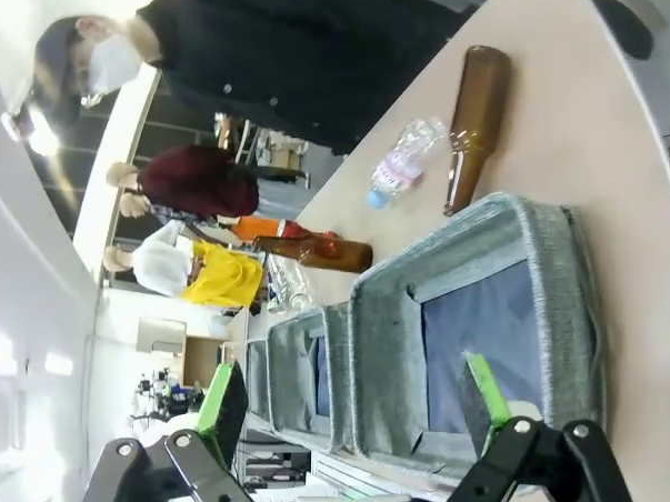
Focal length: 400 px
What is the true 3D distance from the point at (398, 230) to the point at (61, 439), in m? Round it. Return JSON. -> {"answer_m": 4.78}
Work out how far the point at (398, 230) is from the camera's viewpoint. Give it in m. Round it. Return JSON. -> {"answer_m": 0.59}
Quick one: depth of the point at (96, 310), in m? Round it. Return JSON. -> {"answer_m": 5.24}
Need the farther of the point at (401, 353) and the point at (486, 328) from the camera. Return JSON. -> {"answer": "point at (401, 353)"}
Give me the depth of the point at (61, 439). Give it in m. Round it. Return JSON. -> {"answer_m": 3.42}
